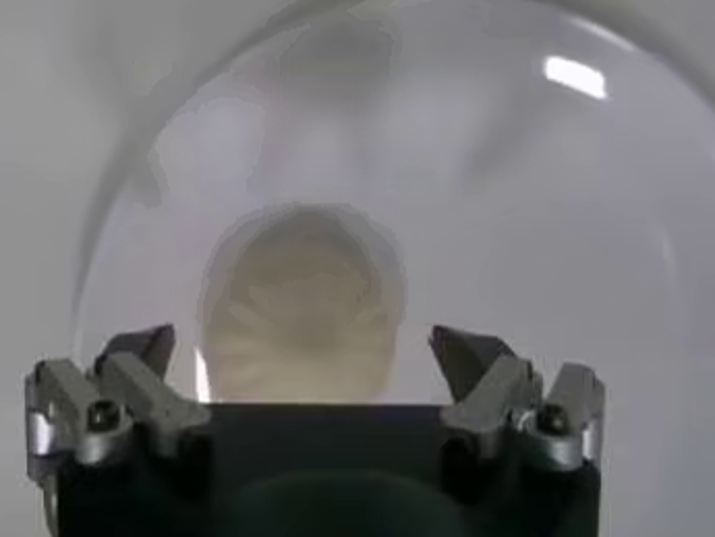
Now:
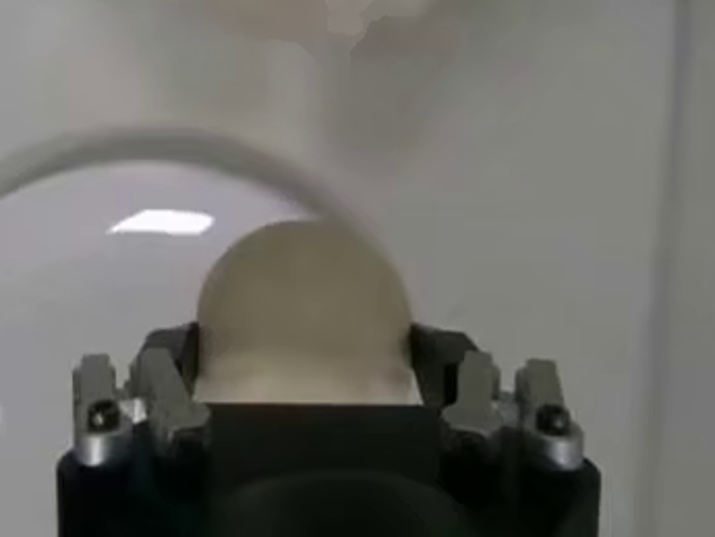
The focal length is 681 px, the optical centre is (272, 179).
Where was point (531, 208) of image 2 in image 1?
out of view
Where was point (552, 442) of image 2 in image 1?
on the gripper
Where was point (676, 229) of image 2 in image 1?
out of view
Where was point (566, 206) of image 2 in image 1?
out of view
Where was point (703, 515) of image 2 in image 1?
out of view
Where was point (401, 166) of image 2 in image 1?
out of view
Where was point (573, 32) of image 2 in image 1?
out of view
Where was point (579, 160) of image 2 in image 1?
out of view
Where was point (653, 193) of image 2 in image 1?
out of view
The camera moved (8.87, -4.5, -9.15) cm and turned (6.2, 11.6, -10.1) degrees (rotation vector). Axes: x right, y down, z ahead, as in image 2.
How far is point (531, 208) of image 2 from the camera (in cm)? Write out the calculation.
In image 1: out of view, so can't triangulate
Depth by eye ≈ 46.7 cm
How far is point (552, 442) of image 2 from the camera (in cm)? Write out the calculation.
In image 1: it moves with the camera, so can't triangulate
Depth by eye ≈ 14.3 cm
